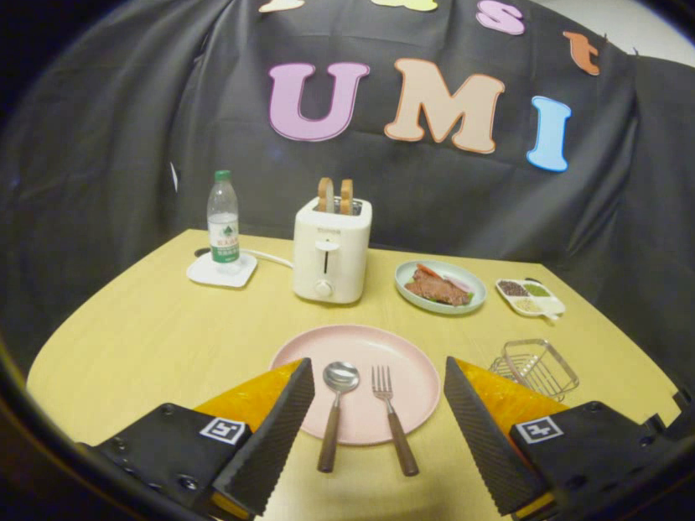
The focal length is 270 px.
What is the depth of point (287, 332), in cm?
37.4
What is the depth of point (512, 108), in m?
0.742
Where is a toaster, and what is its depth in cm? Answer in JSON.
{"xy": [332, 234], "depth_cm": 40.7}
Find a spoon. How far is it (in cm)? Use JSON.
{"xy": [339, 372], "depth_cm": 30.8}
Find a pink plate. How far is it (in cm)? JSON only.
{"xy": [361, 346], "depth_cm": 36.4}
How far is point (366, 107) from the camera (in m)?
0.714
